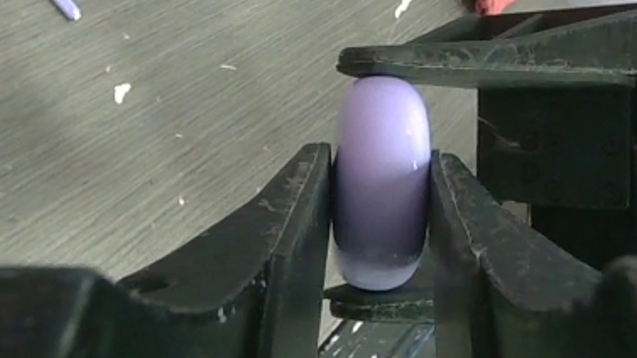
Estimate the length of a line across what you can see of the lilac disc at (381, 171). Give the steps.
Actual size ~ 4.4 cm
Edge pixels: (376, 290), (386, 79)
Apparent size = sqrt((386 - 376)**2 + (290 - 79)**2) = 211 px
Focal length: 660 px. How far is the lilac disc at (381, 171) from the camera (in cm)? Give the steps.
Distance = focal length * actual size / apparent size = 660 * 4.4 / 211 = 13.8 cm
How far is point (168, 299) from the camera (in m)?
0.041
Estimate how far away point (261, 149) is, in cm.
37.6
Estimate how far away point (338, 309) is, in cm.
14.8
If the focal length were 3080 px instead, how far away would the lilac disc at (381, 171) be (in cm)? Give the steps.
Distance = focal length * actual size / apparent size = 3080 * 4.4 / 211 = 64.2 cm
